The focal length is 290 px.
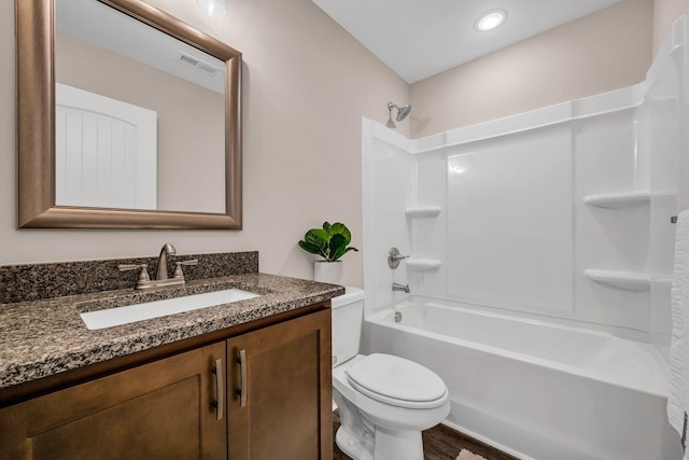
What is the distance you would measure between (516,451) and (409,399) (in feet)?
2.56

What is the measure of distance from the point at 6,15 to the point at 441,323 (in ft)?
8.90

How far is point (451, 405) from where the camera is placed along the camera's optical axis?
167cm

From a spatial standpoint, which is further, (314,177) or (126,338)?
(314,177)

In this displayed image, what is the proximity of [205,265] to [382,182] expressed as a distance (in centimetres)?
152

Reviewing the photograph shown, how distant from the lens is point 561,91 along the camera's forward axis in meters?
2.03

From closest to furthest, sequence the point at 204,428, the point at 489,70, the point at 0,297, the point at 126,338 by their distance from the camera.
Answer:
the point at 126,338 → the point at 204,428 → the point at 0,297 → the point at 489,70

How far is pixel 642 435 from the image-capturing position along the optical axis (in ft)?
3.85

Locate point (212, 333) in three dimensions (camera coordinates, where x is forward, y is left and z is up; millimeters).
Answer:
(704, 316, -247)

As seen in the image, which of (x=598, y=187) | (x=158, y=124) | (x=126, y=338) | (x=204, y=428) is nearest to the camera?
(x=126, y=338)

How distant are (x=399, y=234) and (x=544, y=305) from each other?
3.73 feet

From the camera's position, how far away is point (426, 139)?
102 inches

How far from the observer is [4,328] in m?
0.62

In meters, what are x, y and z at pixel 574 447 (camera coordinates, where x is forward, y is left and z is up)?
(1.33, -1.04, -0.98)

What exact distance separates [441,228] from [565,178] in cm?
91

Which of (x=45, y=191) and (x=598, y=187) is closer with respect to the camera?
(x=45, y=191)

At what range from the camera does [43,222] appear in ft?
2.95

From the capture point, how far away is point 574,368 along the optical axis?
1349 millimetres

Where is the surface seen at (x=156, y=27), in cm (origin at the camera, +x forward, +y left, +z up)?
(115, 73, 79)

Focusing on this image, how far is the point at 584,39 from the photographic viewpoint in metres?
1.95

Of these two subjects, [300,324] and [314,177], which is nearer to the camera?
[300,324]

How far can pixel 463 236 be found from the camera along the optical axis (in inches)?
94.0

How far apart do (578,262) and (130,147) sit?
2.52 metres
